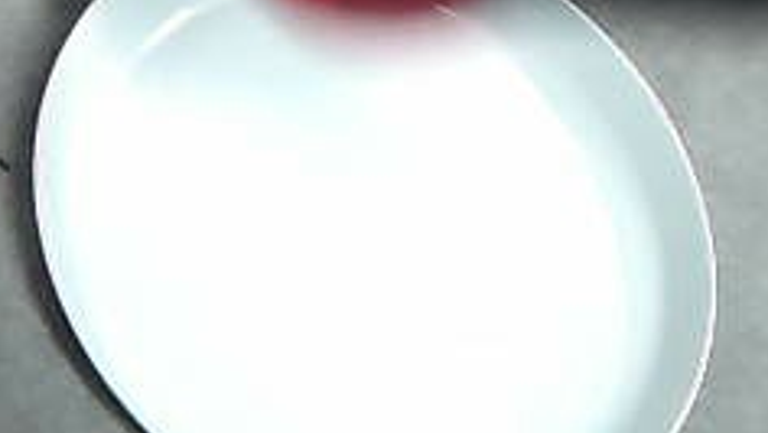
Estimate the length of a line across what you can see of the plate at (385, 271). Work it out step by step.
Real size ≈ 18.6 cm
Edge pixels: (38, 203), (714, 304)
Apparent size = √((714 - 38)² + (304 - 203)²) = 684 px
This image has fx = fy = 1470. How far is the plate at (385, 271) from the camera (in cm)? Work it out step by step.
Depth = focal length · real size / apparent size = 1470 · 18.6 / 684 = 40.0 cm
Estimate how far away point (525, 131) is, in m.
0.427
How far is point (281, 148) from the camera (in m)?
0.397
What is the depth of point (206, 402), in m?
0.365
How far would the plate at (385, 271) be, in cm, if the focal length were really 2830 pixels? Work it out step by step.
Depth = focal length · real size / apparent size = 2830 · 18.6 / 684 = 77.0 cm
